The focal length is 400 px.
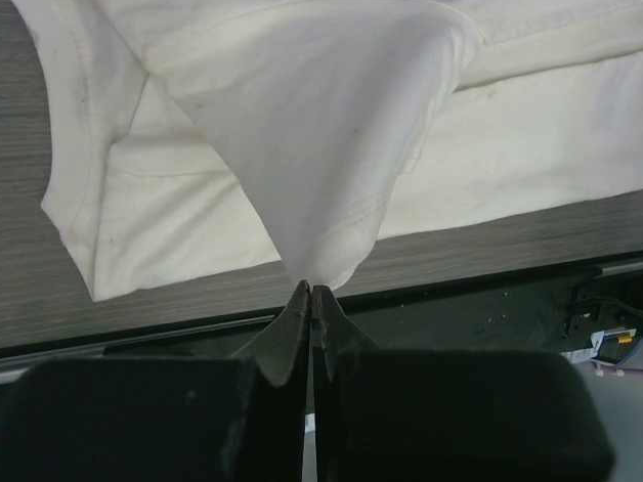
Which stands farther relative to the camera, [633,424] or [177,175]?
[633,424]

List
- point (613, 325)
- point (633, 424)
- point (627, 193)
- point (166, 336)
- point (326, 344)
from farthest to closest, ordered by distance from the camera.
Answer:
point (633, 424) > point (613, 325) > point (627, 193) > point (166, 336) > point (326, 344)

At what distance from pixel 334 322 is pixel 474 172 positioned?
0.297 m

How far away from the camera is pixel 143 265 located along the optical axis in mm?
291

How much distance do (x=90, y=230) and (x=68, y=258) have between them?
0.027 m

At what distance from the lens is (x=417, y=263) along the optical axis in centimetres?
37.5

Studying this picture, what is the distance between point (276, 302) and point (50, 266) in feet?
0.554

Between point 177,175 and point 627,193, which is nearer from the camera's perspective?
point 177,175

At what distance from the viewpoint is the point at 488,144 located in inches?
13.86

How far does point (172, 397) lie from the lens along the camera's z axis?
32 mm

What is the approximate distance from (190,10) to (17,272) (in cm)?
20.9

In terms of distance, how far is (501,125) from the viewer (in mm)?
349

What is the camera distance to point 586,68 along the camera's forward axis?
14.00 inches

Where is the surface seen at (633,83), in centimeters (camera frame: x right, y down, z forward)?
(29.5, -14.9, 37.6)

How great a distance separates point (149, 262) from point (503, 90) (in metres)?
0.317

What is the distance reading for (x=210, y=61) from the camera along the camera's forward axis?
0.792ft

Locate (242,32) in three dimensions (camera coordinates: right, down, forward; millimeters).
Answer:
(-48, -126, 241)

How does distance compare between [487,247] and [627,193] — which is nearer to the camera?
[487,247]

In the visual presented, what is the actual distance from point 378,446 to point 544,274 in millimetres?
465

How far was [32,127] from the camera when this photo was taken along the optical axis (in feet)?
0.818

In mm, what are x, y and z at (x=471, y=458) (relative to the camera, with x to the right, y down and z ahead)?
(11, 16, 29)

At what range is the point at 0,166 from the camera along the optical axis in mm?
251

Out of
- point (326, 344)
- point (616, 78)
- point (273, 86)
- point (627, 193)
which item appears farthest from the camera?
point (627, 193)
